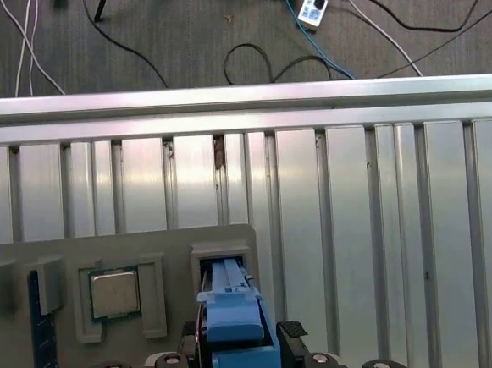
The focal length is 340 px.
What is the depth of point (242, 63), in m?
1.119
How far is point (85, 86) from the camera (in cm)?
111.1
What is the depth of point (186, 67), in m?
1.115
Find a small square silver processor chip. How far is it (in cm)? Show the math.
Position in the image: (114, 289)
Edge pixels: (112, 271), (116, 316)
Apparent size = sqrt((116 - 112)^2 + (316 - 271)^2) = 45 px
Actual size: about 3.3 cm
Distance from the camera = focal length * actual size / apparent size = 340 * 3.3 / 45 = 24.9 cm
